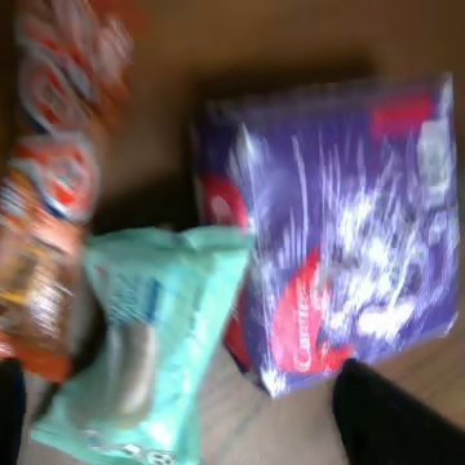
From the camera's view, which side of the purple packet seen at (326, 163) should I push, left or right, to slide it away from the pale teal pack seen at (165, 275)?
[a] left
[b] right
[a]

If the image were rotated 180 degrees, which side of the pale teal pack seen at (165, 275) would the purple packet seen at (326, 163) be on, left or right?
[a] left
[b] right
[a]

